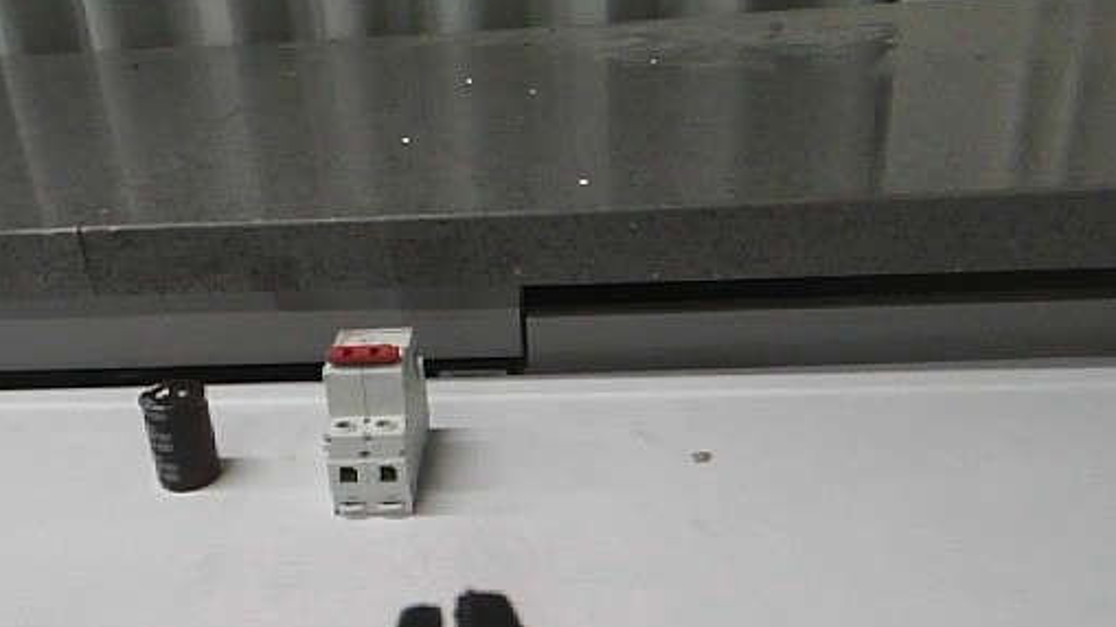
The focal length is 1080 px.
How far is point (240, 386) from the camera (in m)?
0.602
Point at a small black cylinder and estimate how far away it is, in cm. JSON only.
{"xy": [174, 404], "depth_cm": 48.8}
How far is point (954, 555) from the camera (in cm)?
42.2
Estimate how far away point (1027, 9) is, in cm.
95.3
